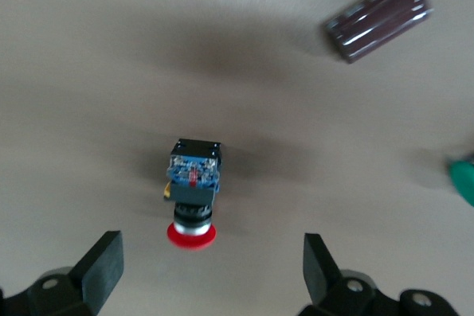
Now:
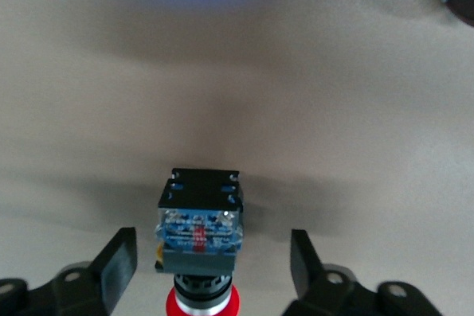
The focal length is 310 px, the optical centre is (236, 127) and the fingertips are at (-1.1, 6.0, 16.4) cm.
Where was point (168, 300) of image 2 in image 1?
[169, 227]
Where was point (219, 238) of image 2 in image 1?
[205, 177]
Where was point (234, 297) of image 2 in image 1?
[212, 229]
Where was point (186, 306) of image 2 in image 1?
[180, 225]
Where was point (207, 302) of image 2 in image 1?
[194, 223]
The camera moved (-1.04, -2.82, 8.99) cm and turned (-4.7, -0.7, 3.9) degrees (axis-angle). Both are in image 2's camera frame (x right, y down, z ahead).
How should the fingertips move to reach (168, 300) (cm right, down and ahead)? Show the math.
Match in image 1: (169, 227)
Lens distortion: small
Corrected for the turn = (169, 227) rotated by (4.7, 0.7, -3.9) degrees = (180, 203)
Disparity in y = 203 - 300 = -97 px
Pixels from centre = 203 - 127 = 76 px
Depth = (focal length × move down - pixels from centre × move ahead) / disparity = (310 × (-2.82) - 76 × 8.99) / (-97) = (-874.2 - 683.24) / (-97) = -1557.44 / (-97) = 16.1 cm
Right of the camera = (x - centre x) × depth / focal length = (168 - 236) × 16.1 / 310 = -3.5 cm
Down from the camera = (y - centre y) × depth / focal length = (300 - 127) × 16.1 / 310 = 9.0 cm
From the fingertips = (right, down, depth) - fingertips = (-3.5, 9.0, 16.1) - (-1.1, 6.0, 16.4) = (-2.4, 3.0, -0.3) cm
Is that point where the fingertips would close? no
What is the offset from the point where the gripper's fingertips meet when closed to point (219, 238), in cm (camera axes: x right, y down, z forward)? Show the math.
Match in image 1: (205, 177)
Lens distortion: small
Corrected for the turn = (205, 177) rotated by (4.7, 0.7, -3.9) degrees = (212, 153)
Disparity in y = 153 - 238 = -85 px
Pixels from centre = 153 - 127 = 26 px
Depth = (focal length × move down - pixels from centre × move ahead) / disparity = (310 × (-2.82) - 26 × 8.99) / (-85) = (-874.2 - 233.74) / (-85) = -1107.94 / (-85) = 13.0 cm
Right of the camera = (x - centre x) × depth / focal length = (219 - 236) × 13.0 / 310 = -0.7 cm
Down from the camera = (y - centre y) × depth / focal length = (238 - 127) × 13.0 / 310 = 4.7 cm
From the fingertips = (right, down, depth) - fingertips = (-0.7, 4.7, 13.0) - (-1.1, 6.0, 16.4) = (0.4, -1.3, -3.4) cm
Is that point where the fingertips would close? maybe
